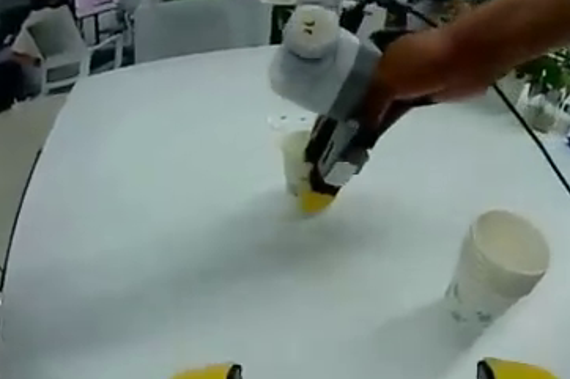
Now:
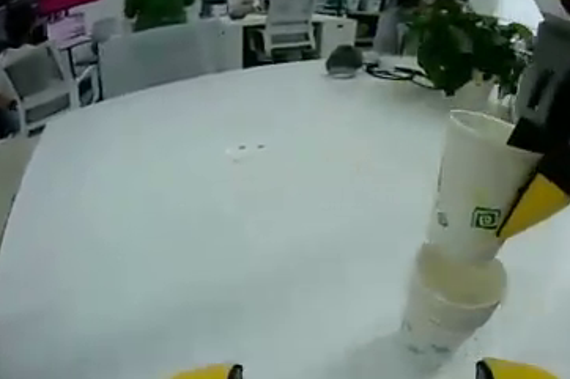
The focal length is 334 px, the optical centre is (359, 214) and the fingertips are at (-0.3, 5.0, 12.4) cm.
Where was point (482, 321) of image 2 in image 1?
[528, 290]
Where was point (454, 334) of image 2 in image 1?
[502, 298]
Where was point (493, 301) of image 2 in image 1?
[540, 270]
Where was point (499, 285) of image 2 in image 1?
[545, 257]
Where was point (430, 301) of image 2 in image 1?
[482, 262]
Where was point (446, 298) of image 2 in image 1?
[498, 259]
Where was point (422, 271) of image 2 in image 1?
[476, 231]
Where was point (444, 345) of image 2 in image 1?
[489, 312]
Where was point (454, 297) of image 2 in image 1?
[505, 260]
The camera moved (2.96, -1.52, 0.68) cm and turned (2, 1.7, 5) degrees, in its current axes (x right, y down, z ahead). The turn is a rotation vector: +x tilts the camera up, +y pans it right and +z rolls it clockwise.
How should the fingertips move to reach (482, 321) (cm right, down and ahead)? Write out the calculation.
Match in image 1: (528, 290)
Lens distortion: too large to triangulate
Depth by eye ≈ 24.0 cm
Right of the camera ≈ 9.7 cm
Down from the camera ≈ 8.4 cm
Offset = (right, down, depth) − fingertips = (9.7, 8.4, 24.0) − (-0.3, 5.0, 12.4) = (10.0, 3.4, 11.6) cm
Between the fingers? no
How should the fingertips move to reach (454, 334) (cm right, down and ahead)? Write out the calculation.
Match in image 1: (502, 298)
Lens distortion: too large to triangulate
Depth by eye ≈ 24.7 cm
Right of the camera ≈ 7.6 cm
Down from the camera ≈ 9.6 cm
Offset = (right, down, depth) − fingertips = (7.6, 9.6, 24.7) − (-0.3, 5.0, 12.4) = (7.9, 4.6, 12.3) cm
Between the fingers? no
